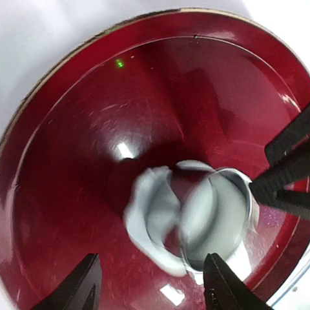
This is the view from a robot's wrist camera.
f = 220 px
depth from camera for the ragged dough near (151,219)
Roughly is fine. 13 centimetres
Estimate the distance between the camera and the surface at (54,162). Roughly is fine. 11 centimetres
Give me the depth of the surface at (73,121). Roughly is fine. 11 centimetres
